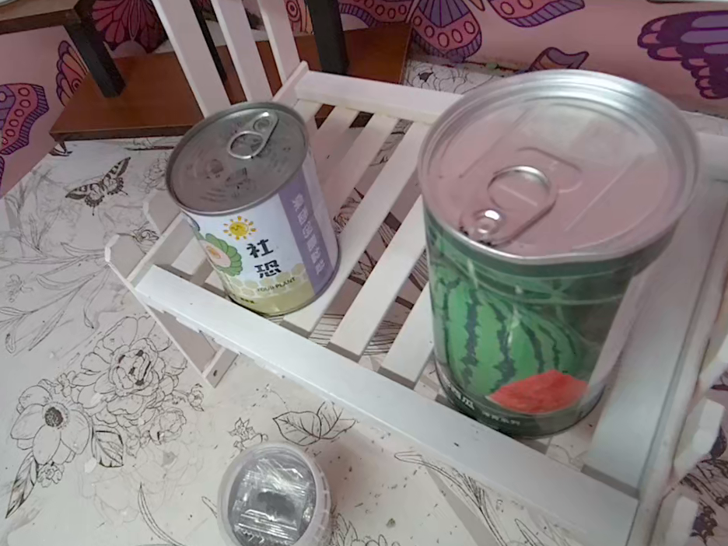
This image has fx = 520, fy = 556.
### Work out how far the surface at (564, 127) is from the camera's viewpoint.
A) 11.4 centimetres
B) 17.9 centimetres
B) 17.9 centimetres

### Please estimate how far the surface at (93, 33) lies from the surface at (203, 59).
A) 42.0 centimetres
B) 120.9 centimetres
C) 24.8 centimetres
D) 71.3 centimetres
A) 42.0 centimetres

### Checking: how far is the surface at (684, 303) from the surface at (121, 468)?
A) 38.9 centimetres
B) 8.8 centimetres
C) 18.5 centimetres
A) 38.9 centimetres

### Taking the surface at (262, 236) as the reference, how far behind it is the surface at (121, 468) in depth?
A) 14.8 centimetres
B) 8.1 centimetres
A) 14.8 centimetres

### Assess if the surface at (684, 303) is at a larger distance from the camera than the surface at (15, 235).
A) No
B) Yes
A) No

